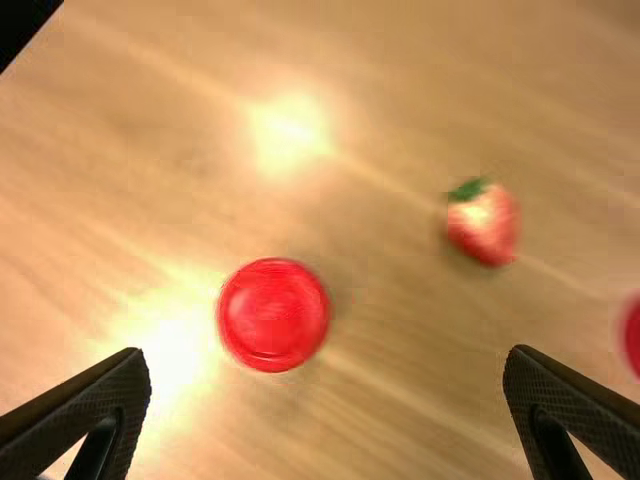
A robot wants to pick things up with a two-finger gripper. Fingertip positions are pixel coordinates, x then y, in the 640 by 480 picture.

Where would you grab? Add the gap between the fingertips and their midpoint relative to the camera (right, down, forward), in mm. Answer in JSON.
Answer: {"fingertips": [[432, 205], [519, 246]], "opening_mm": 88, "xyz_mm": [137, -11, 350]}

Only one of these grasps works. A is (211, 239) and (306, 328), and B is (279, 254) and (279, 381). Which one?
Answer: B

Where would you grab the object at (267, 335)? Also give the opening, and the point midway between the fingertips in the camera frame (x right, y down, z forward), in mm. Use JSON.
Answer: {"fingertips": [[247, 253], [304, 379]], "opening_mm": 89, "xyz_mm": [-31, 50, 254]}

